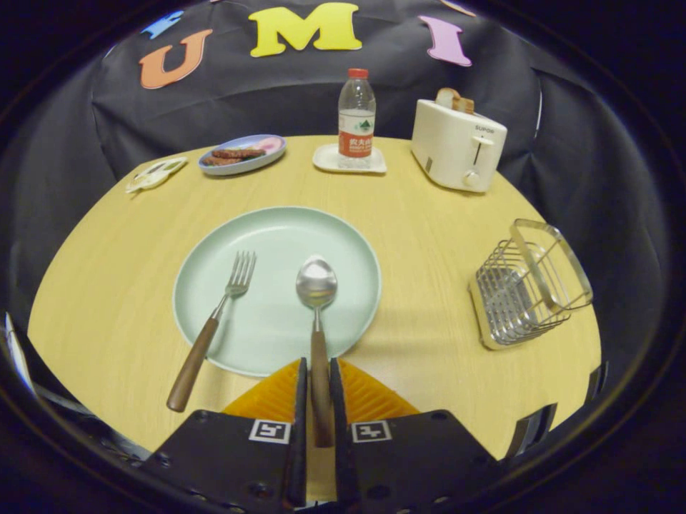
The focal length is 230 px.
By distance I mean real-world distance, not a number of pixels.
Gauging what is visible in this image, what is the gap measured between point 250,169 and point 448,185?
37.6 centimetres

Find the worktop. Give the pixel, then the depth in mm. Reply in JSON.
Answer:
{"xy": [431, 214], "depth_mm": 327}

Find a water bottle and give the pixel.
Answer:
(356, 118)

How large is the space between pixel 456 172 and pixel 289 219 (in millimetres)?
294

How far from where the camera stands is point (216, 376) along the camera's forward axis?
0.158 metres

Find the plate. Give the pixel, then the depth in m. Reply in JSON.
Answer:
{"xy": [277, 285], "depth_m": 0.228}

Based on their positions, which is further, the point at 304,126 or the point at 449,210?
the point at 304,126

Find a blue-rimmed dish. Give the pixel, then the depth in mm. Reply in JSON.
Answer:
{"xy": [241, 155], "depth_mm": 407}

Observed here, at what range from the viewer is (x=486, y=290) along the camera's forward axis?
0.199m

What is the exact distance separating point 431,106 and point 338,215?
0.302m

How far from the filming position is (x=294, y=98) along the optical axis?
0.536 meters

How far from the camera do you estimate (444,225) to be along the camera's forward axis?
31.2 cm

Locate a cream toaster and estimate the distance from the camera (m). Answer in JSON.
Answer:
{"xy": [457, 143], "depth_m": 0.290}

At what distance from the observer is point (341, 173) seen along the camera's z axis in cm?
40.1

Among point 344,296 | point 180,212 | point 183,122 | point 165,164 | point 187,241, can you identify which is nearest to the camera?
point 344,296

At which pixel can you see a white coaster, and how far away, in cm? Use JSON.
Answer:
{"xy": [325, 160], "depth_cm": 42.7}

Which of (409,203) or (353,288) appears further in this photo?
(409,203)

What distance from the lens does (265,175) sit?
0.399 m

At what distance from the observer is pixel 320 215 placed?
0.881 feet

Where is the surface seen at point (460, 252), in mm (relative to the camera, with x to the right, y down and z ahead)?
(155, -8, 276)

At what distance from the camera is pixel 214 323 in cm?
16.9

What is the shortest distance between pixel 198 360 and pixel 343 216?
0.262m

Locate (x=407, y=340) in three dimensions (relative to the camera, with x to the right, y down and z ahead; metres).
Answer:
(0.061, 0.088, 0.195)
